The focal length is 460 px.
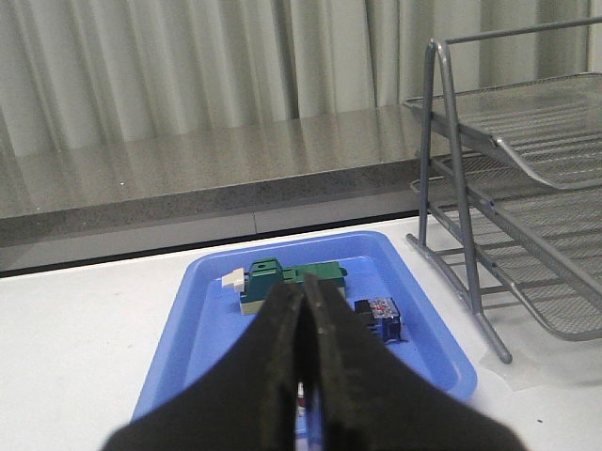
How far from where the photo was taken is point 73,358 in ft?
1.628

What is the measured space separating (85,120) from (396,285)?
1085 mm

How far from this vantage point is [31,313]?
23.81 inches

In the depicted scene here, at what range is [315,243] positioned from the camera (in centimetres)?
62.2

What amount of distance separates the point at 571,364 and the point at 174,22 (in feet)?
3.775

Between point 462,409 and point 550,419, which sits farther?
point 550,419

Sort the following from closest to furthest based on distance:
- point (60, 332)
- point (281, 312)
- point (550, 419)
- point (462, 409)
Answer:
point (462, 409)
point (281, 312)
point (550, 419)
point (60, 332)

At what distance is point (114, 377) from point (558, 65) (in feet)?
4.470

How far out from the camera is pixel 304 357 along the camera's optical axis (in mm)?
107

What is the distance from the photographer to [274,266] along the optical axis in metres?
0.527

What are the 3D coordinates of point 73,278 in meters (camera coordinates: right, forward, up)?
(-0.339, 0.692, -0.110)

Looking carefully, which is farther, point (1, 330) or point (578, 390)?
point (1, 330)

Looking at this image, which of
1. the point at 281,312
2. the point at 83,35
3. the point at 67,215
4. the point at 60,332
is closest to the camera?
the point at 281,312

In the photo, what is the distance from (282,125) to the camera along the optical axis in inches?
47.50

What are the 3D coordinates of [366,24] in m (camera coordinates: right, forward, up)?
(0.171, 1.227, 0.476)

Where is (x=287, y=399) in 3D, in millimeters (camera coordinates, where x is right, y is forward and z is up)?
(-3, 81, -34)

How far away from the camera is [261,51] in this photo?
1.241 metres

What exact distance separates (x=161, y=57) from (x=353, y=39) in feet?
1.663

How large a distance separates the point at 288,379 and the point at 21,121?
140.9cm

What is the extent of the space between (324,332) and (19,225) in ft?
2.469

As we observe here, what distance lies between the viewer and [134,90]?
1262mm

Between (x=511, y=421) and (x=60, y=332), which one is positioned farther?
(x=60, y=332)

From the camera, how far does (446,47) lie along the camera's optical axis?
1.432 ft
